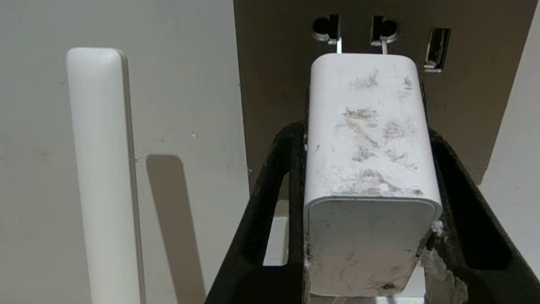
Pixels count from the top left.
Operator: Need depth of the spot at (160, 138) from the camera. Use centimeters.
Robot: 15.9
Operator: whats closer to the camera the wall socket at (479, 59) or the adapter at (370, 174)
Robot: adapter
Operator: If I drew a straight line from the adapter at (370, 174) to the wall socket at (479, 59), how long would it be? Use centimeters.
Robot: 6.1
Operator: Which sits in front relative to the camera, the spot at (305, 41) or the spot at (414, 151)?
Robot: spot at (414, 151)
